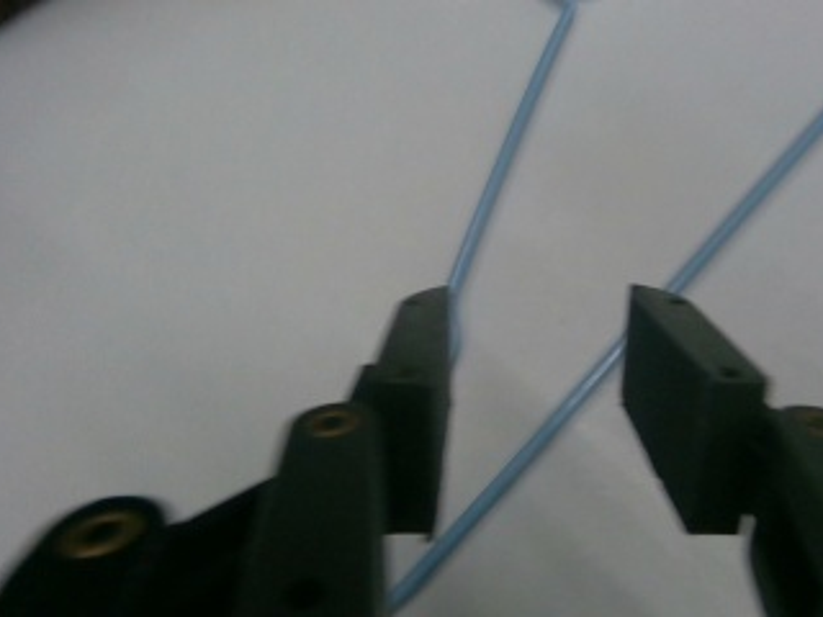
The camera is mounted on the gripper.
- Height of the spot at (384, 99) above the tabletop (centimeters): 0.0
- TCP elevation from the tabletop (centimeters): 5.4
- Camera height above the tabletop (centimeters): 16.1
